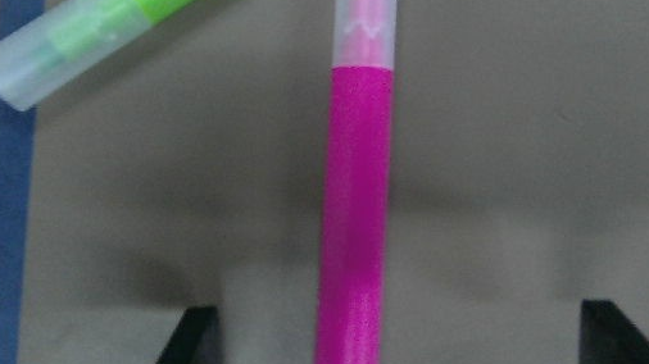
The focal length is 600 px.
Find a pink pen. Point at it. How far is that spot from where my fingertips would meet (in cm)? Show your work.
Where the fingertips would meet: at (395, 318), depth ≈ 16.0 cm
Pink pen: at (355, 221), depth ≈ 14.3 cm
Forward = object depth - fingertip depth = 14.3 - 16.0 = -1.7 cm
Right of the fingertips ≈ -1.1 cm
Down from the fingertips ≈ -3.0 cm
Distance = √(forward² + right² + down²) = √((-1.7)² + (-1.1)² + (-3.0)²) = 3.6 cm
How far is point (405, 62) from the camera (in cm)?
15.6
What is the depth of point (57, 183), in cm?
14.0
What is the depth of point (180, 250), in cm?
14.4
